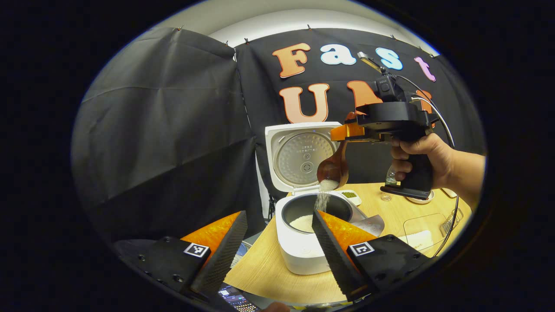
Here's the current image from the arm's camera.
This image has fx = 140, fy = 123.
How far is the spot at pixel (244, 152) from me, looking through this camera? A rough figure will do.
Around 957 millimeters.

Estimate how far the spot at pixel (328, 255) lies from the spot at pixel (244, 152) in the physical scene. A rough figure will do.
Around 931 millimeters.

Determine whether the spot at pixel (331, 127) or the spot at pixel (195, 240) is closer to the camera.
The spot at pixel (195, 240).

If I'm looking through this camera, how far away is the spot at pixel (207, 118)? A rough figure will do.
Around 649 millimeters.

